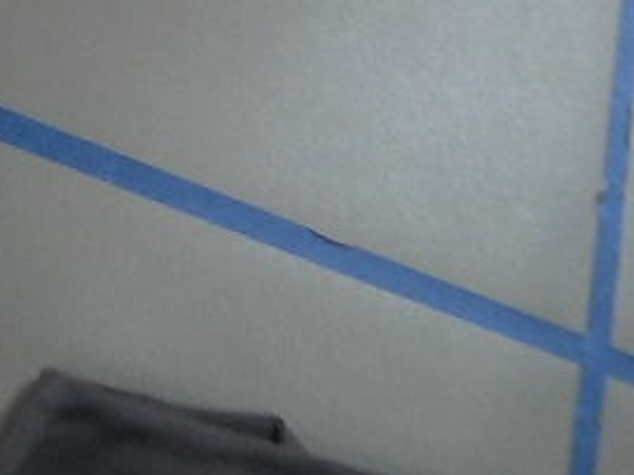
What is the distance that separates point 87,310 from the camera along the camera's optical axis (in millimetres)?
301

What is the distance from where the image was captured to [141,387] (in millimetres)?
300

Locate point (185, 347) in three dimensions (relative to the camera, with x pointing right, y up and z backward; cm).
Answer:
(-3.7, -3.1, -30.8)

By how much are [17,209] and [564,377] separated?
17.8cm

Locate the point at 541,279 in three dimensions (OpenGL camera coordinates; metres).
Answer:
(0.073, -0.013, -0.360)

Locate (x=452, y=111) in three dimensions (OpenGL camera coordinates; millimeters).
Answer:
(45, 43, -366)

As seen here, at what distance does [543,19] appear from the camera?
15.47 inches

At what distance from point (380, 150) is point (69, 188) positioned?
4.00 inches

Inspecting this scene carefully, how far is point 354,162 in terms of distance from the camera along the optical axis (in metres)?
0.346

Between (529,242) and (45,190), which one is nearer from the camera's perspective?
(45,190)

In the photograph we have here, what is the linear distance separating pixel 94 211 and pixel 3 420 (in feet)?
0.207

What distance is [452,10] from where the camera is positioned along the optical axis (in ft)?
1.242

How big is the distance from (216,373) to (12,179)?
7.9 centimetres

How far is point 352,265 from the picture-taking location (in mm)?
336

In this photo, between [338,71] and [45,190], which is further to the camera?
[338,71]

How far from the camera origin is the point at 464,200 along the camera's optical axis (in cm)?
35.8

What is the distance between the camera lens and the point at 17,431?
0.931ft

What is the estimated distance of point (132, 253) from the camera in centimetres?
31.0

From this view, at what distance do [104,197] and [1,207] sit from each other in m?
0.029

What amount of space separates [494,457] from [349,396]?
0.050 meters
